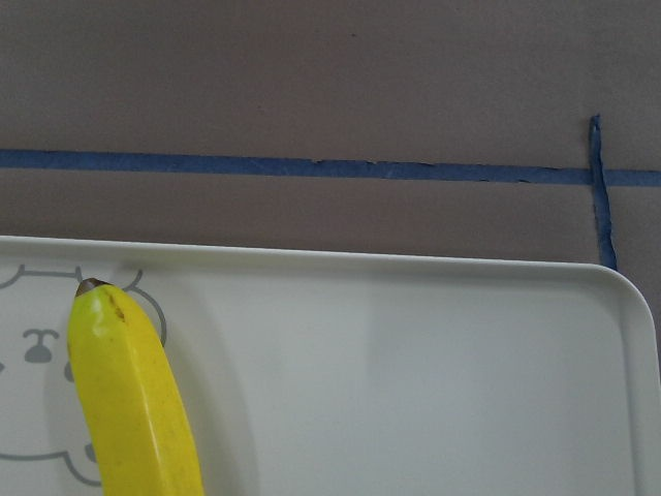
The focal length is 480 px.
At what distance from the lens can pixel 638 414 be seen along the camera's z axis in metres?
0.25

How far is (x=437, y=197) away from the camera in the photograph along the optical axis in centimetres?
26.5

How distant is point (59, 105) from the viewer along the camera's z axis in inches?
9.83

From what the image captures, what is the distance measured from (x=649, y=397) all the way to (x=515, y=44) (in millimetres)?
213

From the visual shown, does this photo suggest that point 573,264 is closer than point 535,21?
Yes

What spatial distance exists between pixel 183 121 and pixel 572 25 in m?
0.24

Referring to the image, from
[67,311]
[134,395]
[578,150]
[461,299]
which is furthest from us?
[578,150]

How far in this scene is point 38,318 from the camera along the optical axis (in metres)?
0.23

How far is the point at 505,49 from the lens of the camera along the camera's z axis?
11.37 inches

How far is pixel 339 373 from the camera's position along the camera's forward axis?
239 mm

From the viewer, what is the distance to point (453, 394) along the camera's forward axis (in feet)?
0.80

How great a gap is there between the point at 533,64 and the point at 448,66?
0.176 feet

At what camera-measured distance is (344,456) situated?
23.2 cm

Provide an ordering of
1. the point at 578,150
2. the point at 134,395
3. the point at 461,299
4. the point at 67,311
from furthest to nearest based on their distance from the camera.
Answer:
the point at 578,150, the point at 461,299, the point at 67,311, the point at 134,395

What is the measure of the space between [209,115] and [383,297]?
13.5 centimetres

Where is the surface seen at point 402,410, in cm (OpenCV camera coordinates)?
(3.5, 8.0, 23.9)

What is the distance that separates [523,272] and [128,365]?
0.20 meters

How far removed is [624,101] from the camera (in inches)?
11.49

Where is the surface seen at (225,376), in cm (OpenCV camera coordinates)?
(-5.1, 6.1, 23.2)

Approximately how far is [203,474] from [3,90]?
8.63 inches

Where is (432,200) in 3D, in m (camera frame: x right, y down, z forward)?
(0.056, -0.027, 0.264)

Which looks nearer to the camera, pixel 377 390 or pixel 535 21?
pixel 377 390

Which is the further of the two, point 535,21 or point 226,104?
point 535,21
